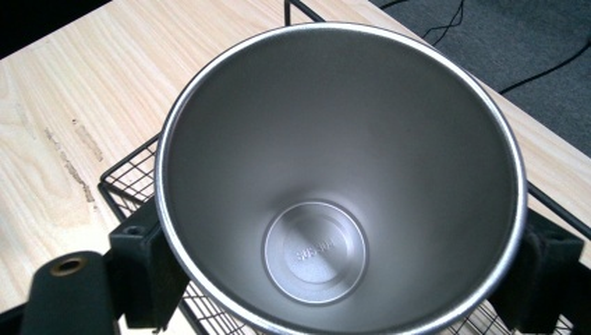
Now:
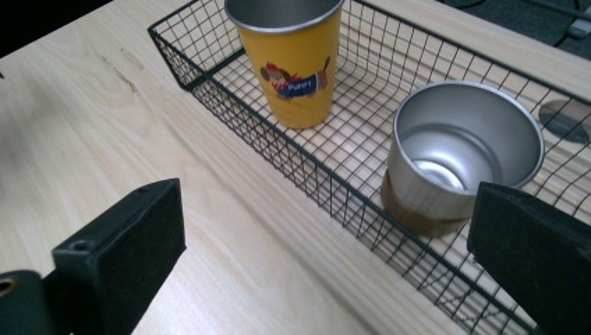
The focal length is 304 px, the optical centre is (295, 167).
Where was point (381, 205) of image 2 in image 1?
out of view
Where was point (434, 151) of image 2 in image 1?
out of view
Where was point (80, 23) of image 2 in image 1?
[14, 61]
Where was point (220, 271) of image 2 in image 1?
out of view
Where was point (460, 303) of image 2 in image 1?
out of view
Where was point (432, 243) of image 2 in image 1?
out of view
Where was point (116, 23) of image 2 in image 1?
[66, 69]
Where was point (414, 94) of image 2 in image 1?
out of view
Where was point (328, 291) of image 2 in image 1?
out of view
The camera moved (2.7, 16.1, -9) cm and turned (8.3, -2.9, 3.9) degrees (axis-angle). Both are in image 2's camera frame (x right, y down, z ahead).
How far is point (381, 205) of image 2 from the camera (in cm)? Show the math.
Match in image 1: out of view, so can't triangulate
Estimated depth ≈ 24.1 cm
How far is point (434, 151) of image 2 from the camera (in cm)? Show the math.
Match in image 1: out of view, so can't triangulate
Estimated depth ≈ 23.4 cm
